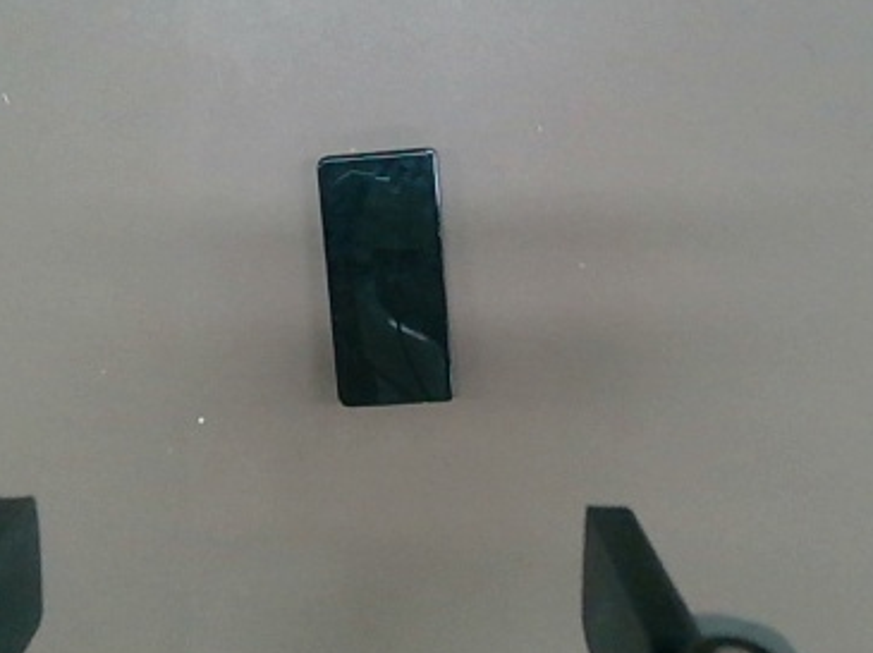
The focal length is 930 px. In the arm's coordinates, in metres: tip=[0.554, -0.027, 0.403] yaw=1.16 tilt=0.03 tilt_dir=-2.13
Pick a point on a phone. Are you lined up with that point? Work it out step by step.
Phone: pixel (383, 245)
Where the gripper would land: (378, 215)
Offset right in the image: about 0.004 m
Offset up in the image: about -0.018 m
Image right, in the arm's axes = (cos(yaw), sin(yaw)) = (cos(1.16), sin(1.16)) = (0.399, 0.917)
Image up, in the arm's axes = (-sin(yaw), cos(yaw)) = (-0.917, 0.399)
Move = offset right * image right + offset up * image up = 0.004 * (0.399, 0.917) + (-0.018) * (-0.917, 0.399) = (0.018, -0.004) m
New position = tip + move = (0.554, -0.027) + (0.018, -0.004) = (0.572, -0.031) m
Length of the move = sqrt(0.018^2 + (-0.004)^2) = 0.018 m
Lined up (within 0.02 m)? 0.018 < 0.02, so yes
